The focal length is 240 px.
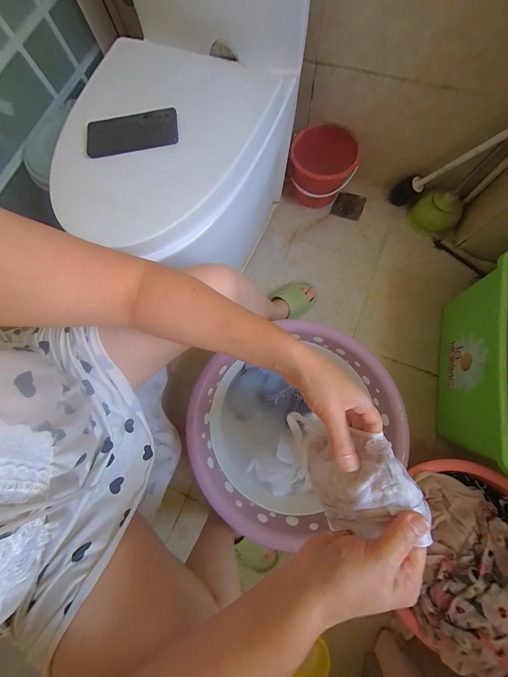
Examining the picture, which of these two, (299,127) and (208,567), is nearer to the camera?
(208,567)

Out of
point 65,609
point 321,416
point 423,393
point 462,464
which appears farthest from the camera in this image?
point 423,393

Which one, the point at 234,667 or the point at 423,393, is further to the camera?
the point at 423,393

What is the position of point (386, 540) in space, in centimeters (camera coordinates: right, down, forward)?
(11.1, 16.9, 20.0)

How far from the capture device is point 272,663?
184mm

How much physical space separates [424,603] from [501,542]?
0.628ft

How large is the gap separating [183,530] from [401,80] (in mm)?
1366

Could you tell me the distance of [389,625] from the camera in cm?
62.2

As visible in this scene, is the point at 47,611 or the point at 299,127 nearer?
the point at 47,611

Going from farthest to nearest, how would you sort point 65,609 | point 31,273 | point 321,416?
point 65,609
point 321,416
point 31,273

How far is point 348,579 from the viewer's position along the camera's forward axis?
0.613 feet

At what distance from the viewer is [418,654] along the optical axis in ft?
1.91

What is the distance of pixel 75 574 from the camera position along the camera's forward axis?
29.5 cm

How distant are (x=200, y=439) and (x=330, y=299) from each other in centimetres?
58.7

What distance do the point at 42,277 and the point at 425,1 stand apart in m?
0.89

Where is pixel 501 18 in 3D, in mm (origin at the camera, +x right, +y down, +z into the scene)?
(505, -654, 488)

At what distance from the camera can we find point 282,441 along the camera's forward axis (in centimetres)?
66.8

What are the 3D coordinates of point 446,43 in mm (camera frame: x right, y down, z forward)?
(438, -671, 544)

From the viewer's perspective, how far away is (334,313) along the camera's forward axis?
79.5 centimetres

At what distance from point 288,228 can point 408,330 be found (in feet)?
1.78

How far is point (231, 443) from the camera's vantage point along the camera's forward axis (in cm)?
68.2

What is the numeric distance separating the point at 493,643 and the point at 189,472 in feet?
2.24

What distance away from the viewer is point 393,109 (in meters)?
0.69
